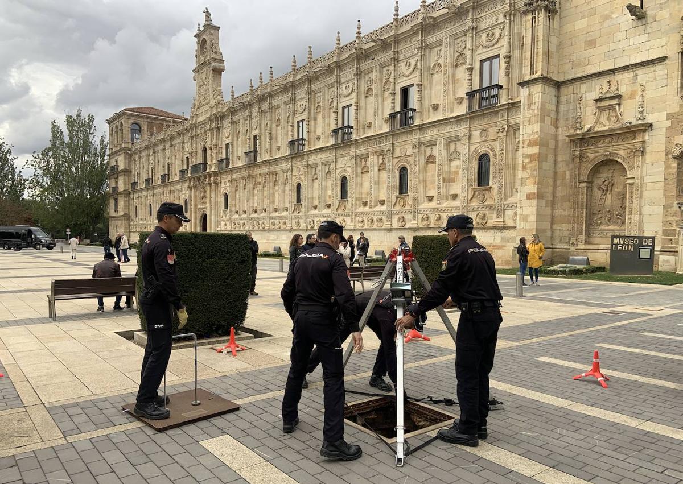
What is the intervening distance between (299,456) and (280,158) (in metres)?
38.5

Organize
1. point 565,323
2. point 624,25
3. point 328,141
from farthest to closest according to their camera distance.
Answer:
1. point 328,141
2. point 624,25
3. point 565,323

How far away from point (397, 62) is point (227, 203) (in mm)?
24985

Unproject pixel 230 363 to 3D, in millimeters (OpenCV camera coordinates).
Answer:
(-1631, 1777, 7105)

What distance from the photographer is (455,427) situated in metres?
4.55

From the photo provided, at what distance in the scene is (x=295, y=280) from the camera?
4613mm

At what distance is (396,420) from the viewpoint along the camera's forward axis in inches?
167

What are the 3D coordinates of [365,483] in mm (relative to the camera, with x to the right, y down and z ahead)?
(184, 1840, 3695)

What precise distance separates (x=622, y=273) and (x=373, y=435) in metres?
18.4

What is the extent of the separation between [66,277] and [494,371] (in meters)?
17.1

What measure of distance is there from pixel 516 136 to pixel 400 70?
9.94 m

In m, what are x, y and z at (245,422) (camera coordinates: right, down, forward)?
(-0.97, 1.81, 4.86)

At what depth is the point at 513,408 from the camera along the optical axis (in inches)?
210

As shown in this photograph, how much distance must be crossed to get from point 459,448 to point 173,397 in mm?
3178

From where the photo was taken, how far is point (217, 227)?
166ft

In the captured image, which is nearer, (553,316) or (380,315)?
(380,315)

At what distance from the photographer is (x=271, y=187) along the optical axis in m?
42.7

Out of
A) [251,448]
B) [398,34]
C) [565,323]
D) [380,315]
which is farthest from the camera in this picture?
[398,34]

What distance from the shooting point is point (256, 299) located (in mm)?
14211

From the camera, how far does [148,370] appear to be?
4.89 metres

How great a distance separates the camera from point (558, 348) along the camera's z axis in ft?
26.7

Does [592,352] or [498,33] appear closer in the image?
[592,352]

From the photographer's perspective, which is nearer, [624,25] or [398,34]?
[624,25]
